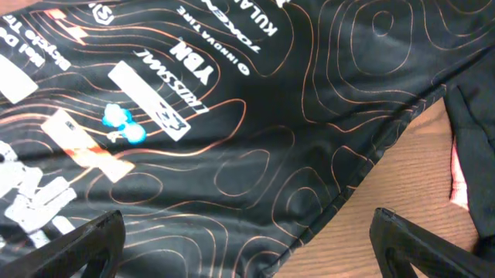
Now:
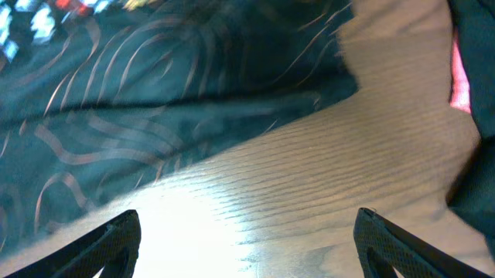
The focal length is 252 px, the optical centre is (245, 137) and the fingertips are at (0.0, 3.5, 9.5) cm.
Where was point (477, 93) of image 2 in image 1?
[474, 194]
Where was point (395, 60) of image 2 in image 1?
[403, 155]
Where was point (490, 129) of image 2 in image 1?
[487, 229]
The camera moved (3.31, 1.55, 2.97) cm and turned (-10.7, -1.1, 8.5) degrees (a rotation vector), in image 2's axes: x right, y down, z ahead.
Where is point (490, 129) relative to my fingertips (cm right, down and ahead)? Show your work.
Same point in image 1: (487, 229)
Lens distortion: small, but the point shifts too little to triangulate reliably
Depth by eye ~ 22.8 cm
Right of the camera ~ 22.5 cm
Down from the camera ~ -0.8 cm
From the fingertips = (right, down, depth) - fingertips = (22.5, -0.8, 22.8) - (0.0, 3.5, 9.5) = (22.5, -4.3, 13.3) cm
Between the fingers? no
